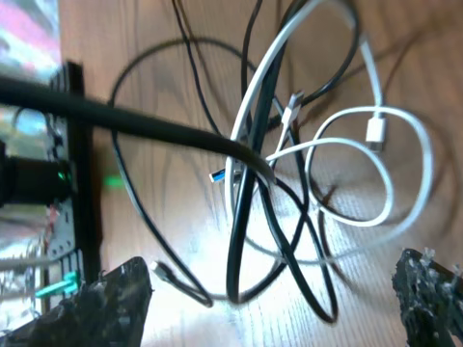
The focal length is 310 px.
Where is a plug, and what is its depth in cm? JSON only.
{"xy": [376, 125], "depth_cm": 22.0}
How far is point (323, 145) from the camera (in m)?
0.24
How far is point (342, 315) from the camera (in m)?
0.22
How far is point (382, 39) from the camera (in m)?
0.23
